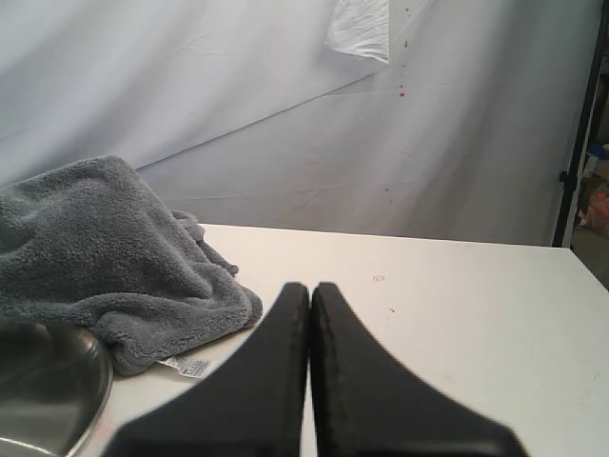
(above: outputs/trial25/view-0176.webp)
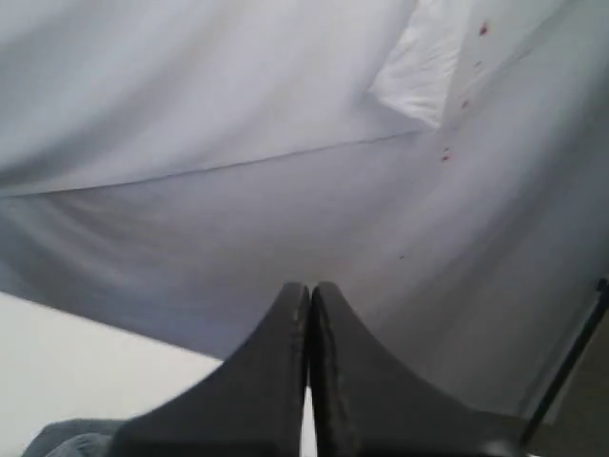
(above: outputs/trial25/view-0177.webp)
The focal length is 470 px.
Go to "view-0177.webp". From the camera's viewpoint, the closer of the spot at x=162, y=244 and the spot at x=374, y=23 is the spot at x=374, y=23.
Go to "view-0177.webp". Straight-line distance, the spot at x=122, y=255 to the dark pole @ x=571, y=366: 112 cm.
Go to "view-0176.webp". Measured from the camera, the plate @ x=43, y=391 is 39 cm away.
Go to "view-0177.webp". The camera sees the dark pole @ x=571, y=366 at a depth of 113 cm.
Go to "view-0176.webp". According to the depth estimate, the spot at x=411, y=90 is 118 cm from the camera.
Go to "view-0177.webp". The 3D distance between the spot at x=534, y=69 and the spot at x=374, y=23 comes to 32 cm.
